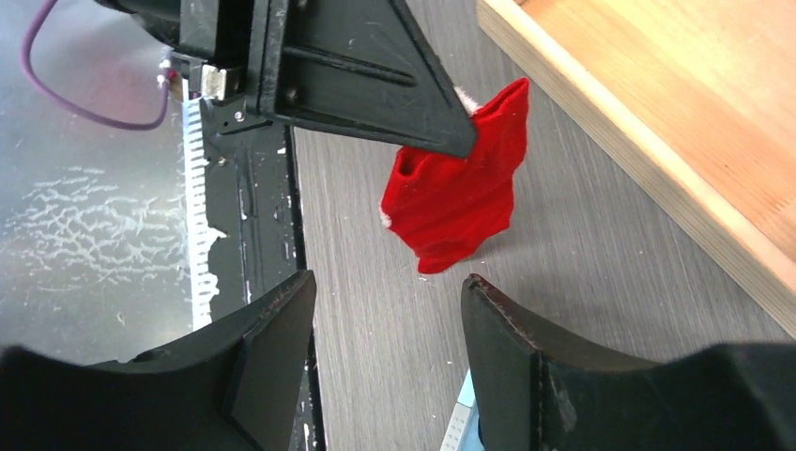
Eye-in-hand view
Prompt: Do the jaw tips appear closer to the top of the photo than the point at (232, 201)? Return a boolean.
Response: False

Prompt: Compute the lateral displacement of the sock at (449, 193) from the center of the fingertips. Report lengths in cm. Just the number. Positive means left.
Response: -3.0

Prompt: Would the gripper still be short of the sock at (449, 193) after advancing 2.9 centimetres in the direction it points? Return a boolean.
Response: True

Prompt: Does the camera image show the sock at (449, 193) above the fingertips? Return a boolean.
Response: True

